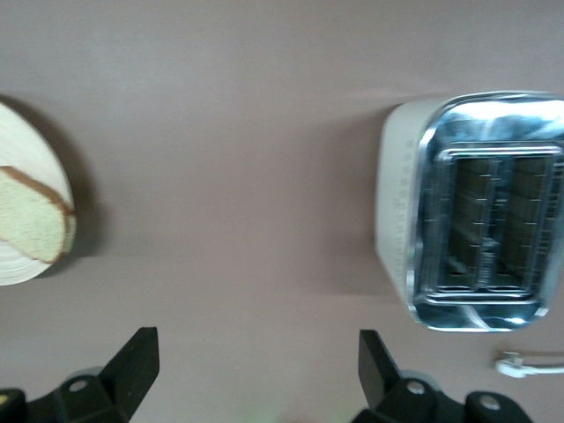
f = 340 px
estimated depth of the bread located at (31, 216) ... 50.8 centimetres.
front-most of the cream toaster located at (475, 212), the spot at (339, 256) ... The cream toaster located at (475, 212).
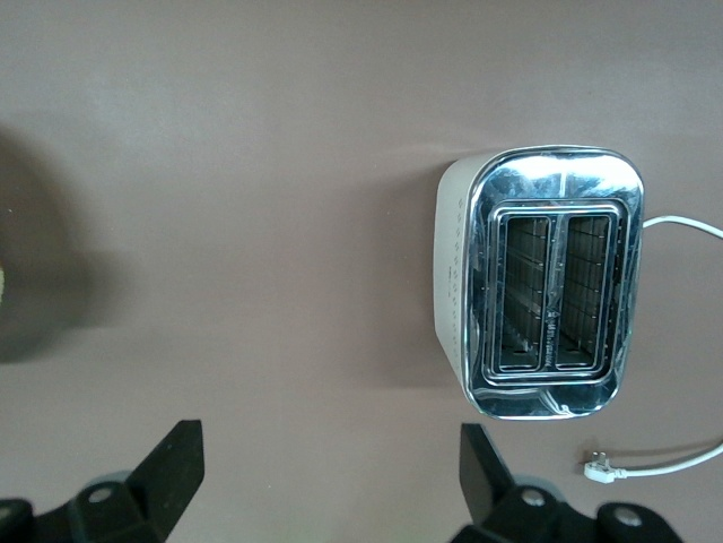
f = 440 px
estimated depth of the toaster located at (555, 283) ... 37.8 centimetres.
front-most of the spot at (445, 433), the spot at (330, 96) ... The spot at (330, 96).
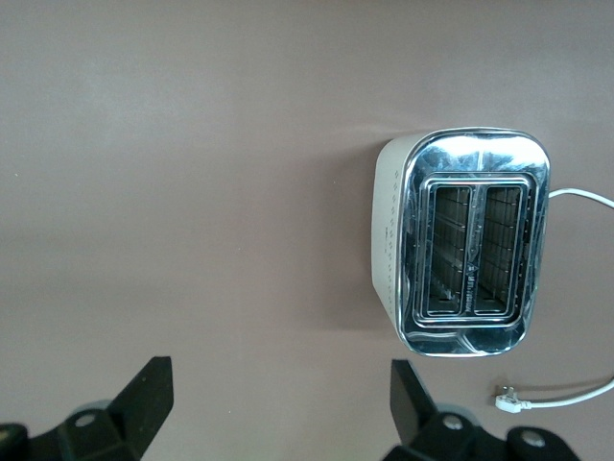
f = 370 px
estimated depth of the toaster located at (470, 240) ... 38.6 centimetres.
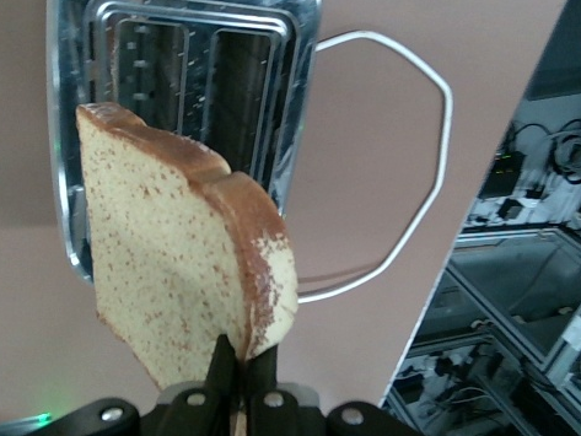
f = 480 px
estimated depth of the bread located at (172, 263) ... 16.4 centimetres.
